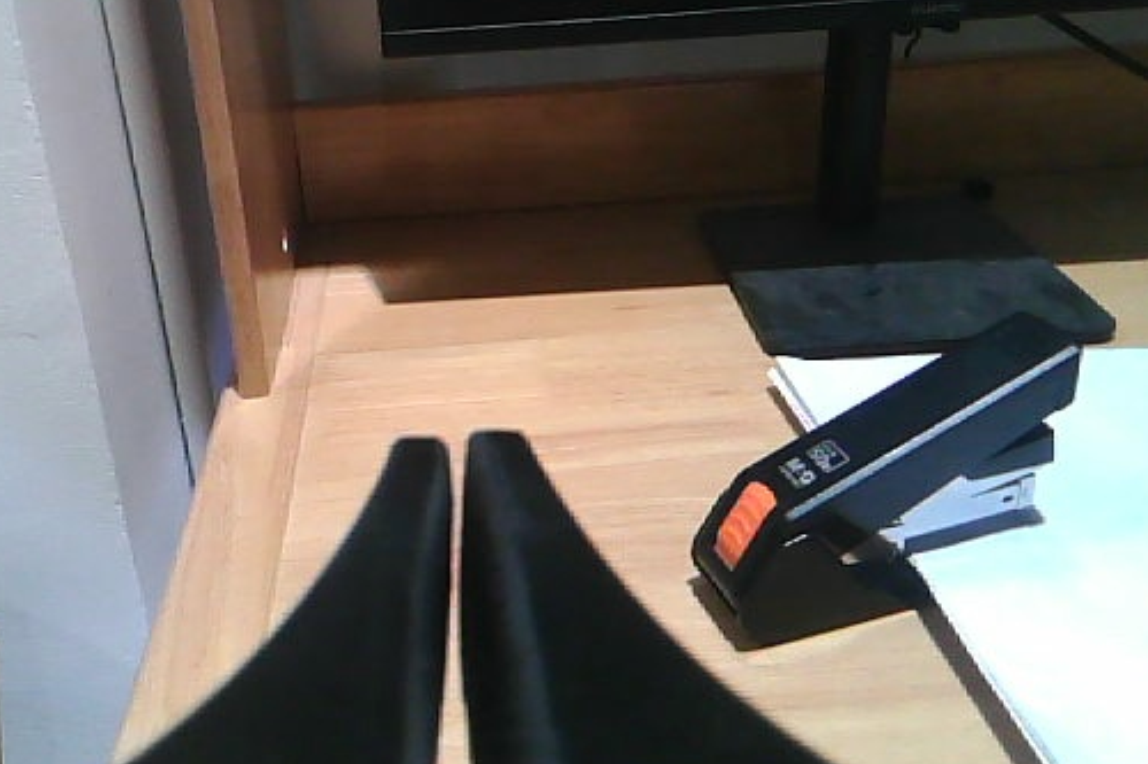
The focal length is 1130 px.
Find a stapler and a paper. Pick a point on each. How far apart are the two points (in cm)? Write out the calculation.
Stapler: pixel (807, 547), depth ≈ 39.1 cm
Paper: pixel (1082, 611), depth ≈ 39.3 cm
Gap in the image plane ≈ 9.8 cm
Depth gap = 39.3 − 39.1 = 0.2 cm
Total distance = √(gap in the image plane² + depth gap²) = √(9.8² + 0.2²) = 9.8 cm
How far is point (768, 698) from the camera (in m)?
0.369
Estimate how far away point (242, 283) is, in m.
0.546
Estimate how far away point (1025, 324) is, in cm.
41.3
